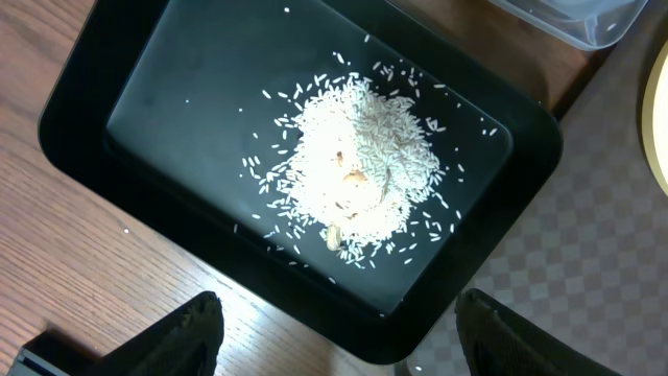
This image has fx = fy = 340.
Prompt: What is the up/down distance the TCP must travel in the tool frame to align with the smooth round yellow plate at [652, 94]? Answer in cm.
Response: up by 3.2 centimetres

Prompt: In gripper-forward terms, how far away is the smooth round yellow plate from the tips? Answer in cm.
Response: 14.6 centimetres

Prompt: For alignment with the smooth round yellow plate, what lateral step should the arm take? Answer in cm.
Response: right by 19.9 centimetres

